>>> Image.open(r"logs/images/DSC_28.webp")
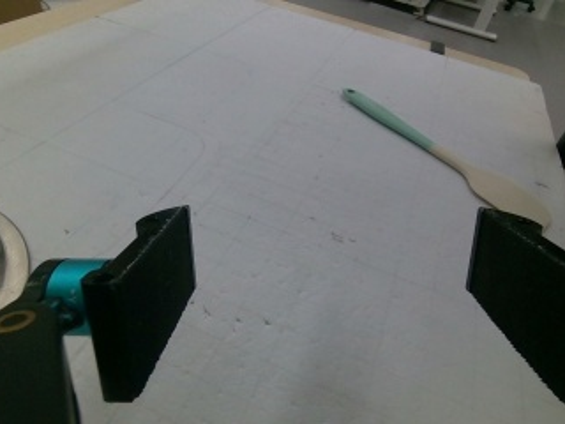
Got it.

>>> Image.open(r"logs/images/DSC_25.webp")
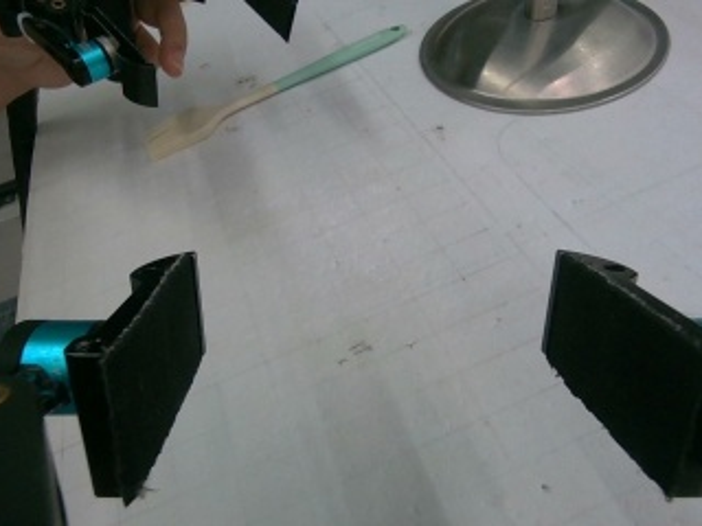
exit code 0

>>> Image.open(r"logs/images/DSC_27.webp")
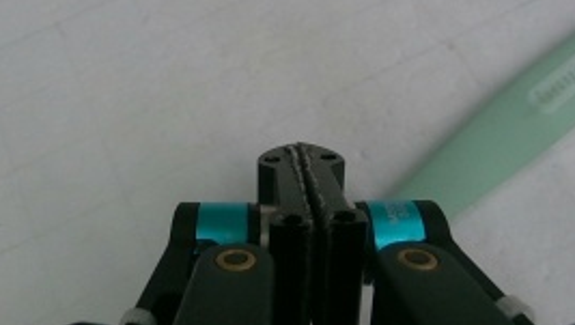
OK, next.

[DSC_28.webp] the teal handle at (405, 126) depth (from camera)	33.5cm.
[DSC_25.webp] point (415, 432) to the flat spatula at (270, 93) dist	25.3cm.
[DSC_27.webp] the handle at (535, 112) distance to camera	12.2cm.
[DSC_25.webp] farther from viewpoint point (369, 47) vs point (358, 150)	Point (369, 47).
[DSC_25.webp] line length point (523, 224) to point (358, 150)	10.5cm.
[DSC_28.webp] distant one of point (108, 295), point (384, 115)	Point (384, 115).
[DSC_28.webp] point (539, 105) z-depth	42.5cm.
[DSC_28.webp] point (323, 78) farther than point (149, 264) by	32.1cm.
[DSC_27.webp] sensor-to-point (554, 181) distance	11.6cm.
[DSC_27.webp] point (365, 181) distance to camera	11.6cm.
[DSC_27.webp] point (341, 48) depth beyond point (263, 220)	5.5cm.
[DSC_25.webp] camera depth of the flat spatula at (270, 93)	33.4cm.
